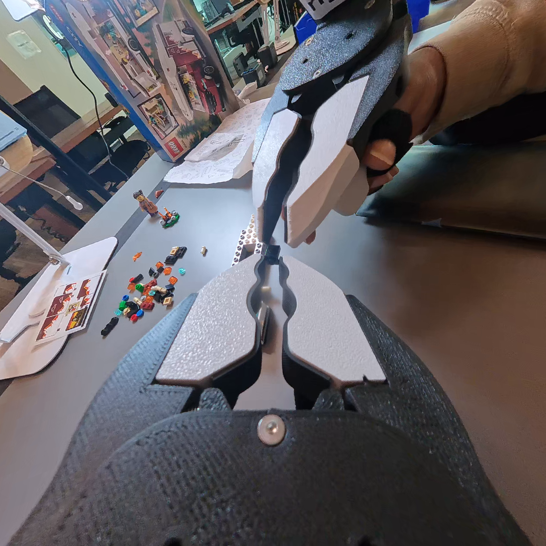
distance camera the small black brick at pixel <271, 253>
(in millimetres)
Around 138 mm.

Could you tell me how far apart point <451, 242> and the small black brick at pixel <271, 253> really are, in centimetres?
Around 15.3 cm.

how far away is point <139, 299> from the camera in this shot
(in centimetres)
Around 27.7 cm.

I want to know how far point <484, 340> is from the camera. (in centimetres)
Around 14.2 cm.

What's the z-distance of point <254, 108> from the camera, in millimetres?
Around 493 mm.

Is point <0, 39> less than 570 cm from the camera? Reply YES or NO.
YES.

